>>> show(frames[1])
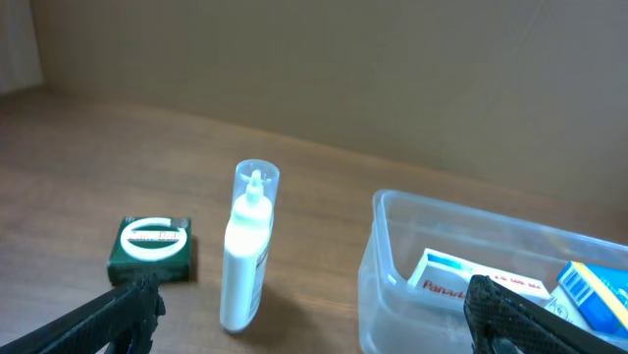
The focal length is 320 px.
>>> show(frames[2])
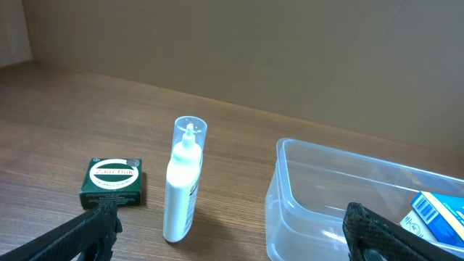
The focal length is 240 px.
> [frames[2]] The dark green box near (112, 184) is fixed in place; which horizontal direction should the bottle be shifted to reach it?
left
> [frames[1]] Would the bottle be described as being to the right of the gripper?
no
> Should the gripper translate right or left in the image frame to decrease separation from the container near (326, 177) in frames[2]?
right
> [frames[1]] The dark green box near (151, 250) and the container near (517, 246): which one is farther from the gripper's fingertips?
the container
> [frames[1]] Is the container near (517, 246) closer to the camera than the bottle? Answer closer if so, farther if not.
farther
